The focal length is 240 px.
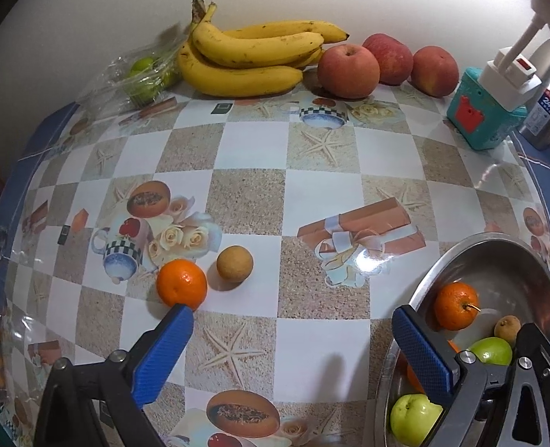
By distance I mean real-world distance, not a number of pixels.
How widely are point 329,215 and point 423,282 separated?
89 millimetres

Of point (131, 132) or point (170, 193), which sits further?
point (131, 132)

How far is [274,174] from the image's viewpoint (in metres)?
0.205

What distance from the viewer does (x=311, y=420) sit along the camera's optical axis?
0.123 metres

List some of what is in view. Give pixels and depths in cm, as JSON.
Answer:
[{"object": "loose orange", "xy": [182, 284], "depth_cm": 14.2}]

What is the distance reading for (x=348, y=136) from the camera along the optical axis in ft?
0.718

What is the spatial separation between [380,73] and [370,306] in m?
0.282

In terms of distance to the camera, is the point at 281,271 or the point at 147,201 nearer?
the point at 281,271

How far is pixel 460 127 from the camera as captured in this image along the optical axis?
0.216 m

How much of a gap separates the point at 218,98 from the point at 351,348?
0.979ft

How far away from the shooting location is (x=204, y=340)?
0.154m

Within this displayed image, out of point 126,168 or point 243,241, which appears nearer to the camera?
point 243,241

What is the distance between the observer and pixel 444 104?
248 millimetres

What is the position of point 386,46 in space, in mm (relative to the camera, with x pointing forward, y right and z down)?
(221, 137, -232)

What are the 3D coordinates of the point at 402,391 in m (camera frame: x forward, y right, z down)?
(0.119, 0.087, 0.117)

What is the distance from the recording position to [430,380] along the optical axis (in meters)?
0.060

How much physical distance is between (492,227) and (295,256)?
0.669 feet

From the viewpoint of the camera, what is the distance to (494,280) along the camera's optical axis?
0.470ft
